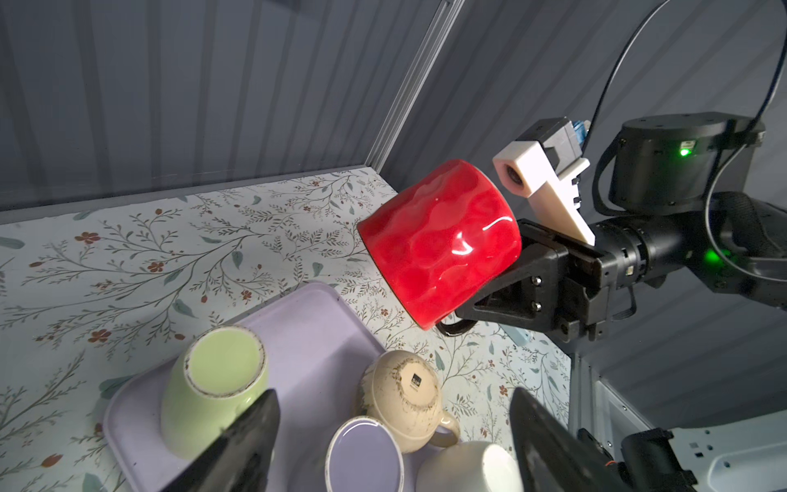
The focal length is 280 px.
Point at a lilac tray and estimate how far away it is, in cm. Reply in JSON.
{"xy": [321, 345], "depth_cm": 37.7}
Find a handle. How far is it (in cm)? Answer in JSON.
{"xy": [441, 439], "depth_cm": 34.0}
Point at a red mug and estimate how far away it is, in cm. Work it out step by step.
Pixel: (441, 238)
Edge pixels: (386, 281), (502, 196)
Apparent size = sqrt((502 - 386)^2 + (281 - 196)^2) = 144 px
Actual size ≈ 8.3 cm
Distance = focal length * actual size / apparent size = 280 * 8.3 / 144 = 16.1 cm
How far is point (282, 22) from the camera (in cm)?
40.2
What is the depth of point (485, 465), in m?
0.267
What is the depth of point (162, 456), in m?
0.240
